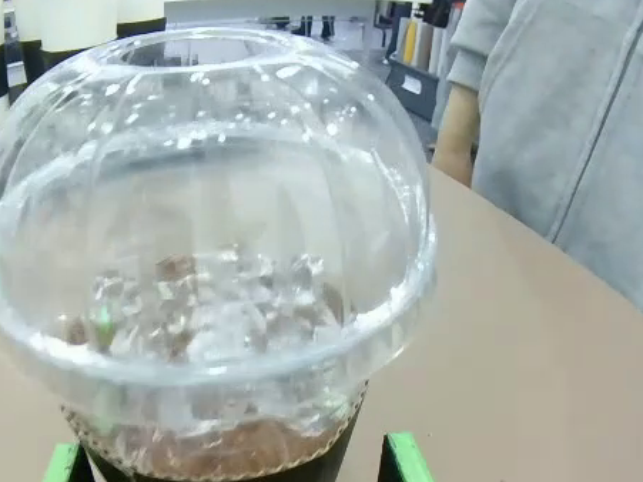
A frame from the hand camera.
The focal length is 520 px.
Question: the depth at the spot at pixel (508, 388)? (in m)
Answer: About 0.258 metres.

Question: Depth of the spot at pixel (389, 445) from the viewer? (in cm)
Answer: About 11.6 centimetres.

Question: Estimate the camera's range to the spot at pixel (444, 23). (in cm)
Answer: About 280.8 centimetres.

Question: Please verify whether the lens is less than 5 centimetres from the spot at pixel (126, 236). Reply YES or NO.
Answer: NO.

